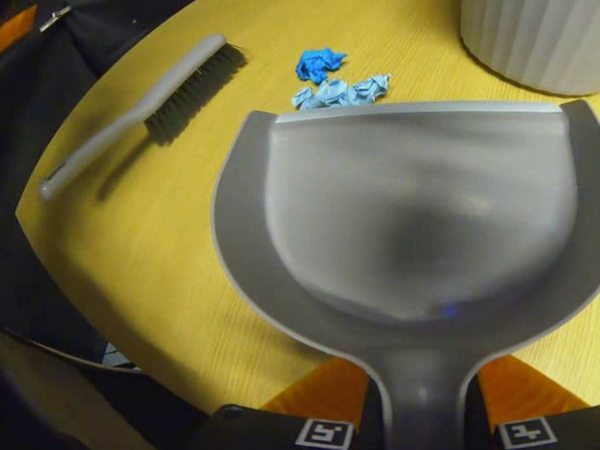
Tell me the distance from the viewpoint to the grey dustpan at [422, 219].
approx. 15.6 centimeters

Give the depth of the blue paper scraps at [336, 84] relative to the camera.
approx. 25.7 centimeters

So how far away from us is the surface at [224, 75] in this picture?
approx. 32.6 centimeters

The surface at [364, 428] and the surface at [190, 226]: which is further from the camera?
the surface at [190, 226]

How far does the camera sit from the surface at [587, 179]?
approx. 11.0 centimeters

In the actual world, the blue paper scraps at [336, 84] is how far from the grey dustpan at [422, 219]?
approx. 17.2 centimeters

